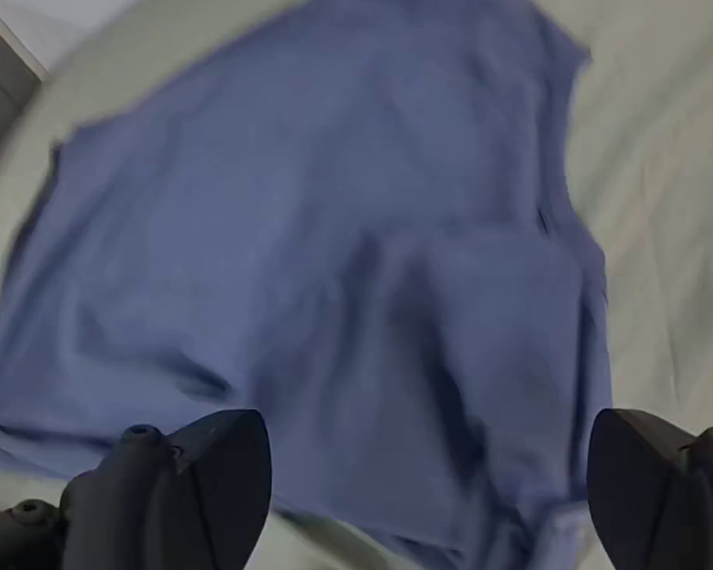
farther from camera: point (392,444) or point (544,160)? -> Point (544,160).
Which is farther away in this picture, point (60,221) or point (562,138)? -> Point (60,221).
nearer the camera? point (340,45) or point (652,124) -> Point (652,124).
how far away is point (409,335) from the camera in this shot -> 0.213 m.
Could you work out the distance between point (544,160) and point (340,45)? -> 0.219 m.
